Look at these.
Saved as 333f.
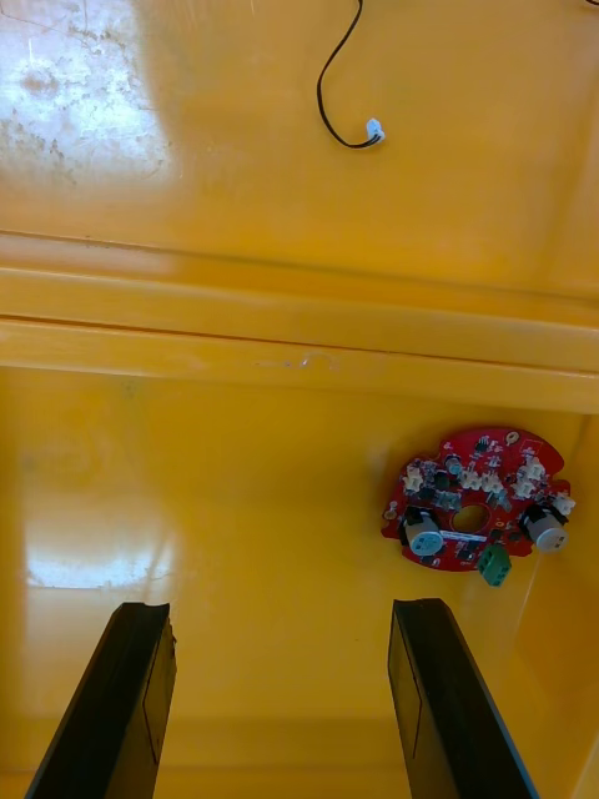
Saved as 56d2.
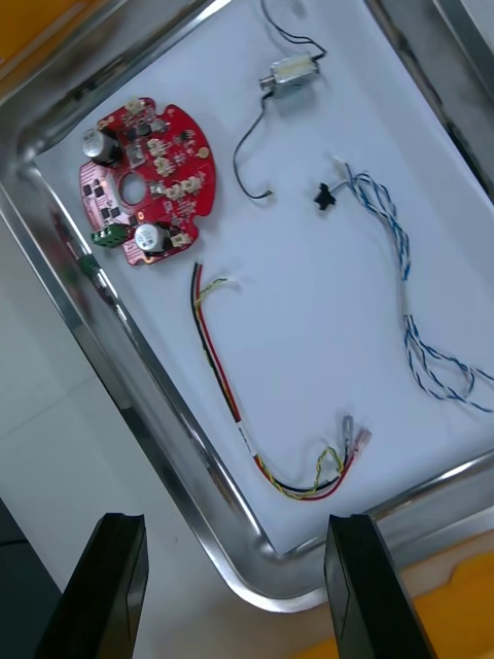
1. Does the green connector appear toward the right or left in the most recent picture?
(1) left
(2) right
(1) left
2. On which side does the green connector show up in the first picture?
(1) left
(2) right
(2) right
